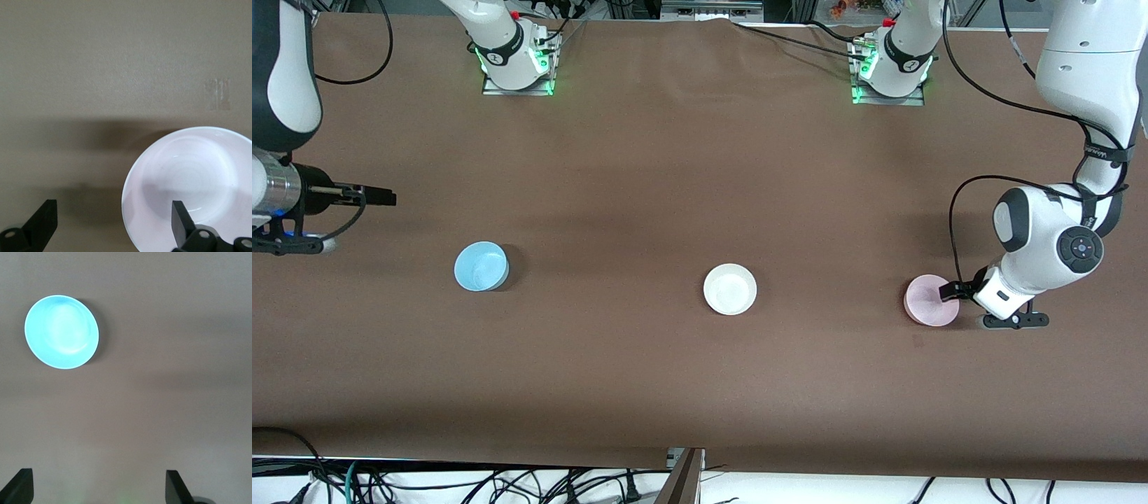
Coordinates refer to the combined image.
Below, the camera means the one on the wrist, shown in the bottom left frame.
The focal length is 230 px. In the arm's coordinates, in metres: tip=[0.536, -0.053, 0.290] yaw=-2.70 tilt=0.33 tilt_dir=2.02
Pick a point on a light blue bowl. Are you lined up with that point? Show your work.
Light blue bowl: pixel (61, 331)
Going straight down, the gripper lands at: (108, 357)
Gap right in the picture ≈ -0.084 m
Gap up in the picture ≈ 0.050 m
Picture right, in the arm's axes = (cos(yaw), sin(yaw)) = (cos(-2.70), sin(-2.70)) = (-0.904, -0.427)
Picture up, in the arm's axes = (-sin(yaw), cos(yaw)) = (0.427, -0.904)
Move = gap right × picture right + gap up × picture up = -0.084 × (-0.904, -0.427) + 0.050 × (0.427, -0.904) = (0.097, -0.009) m
New position = tip + move = (0.536, -0.053) + (0.097, -0.009) = (0.633, -0.062) m
Distance to move = √(0.097² + (-0.009)²) = 0.097 m
Lined up (within 0.02 m)? 0.097 ≥ 0.02, so no
